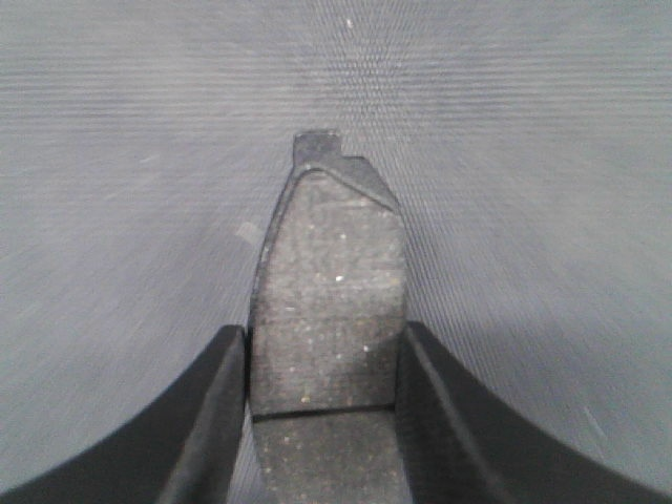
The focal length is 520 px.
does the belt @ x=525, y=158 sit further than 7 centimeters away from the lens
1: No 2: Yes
2: Yes
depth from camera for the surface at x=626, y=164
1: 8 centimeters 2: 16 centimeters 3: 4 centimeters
2: 16 centimeters
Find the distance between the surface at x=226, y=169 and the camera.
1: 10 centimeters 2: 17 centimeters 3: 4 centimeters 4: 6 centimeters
2: 17 centimeters
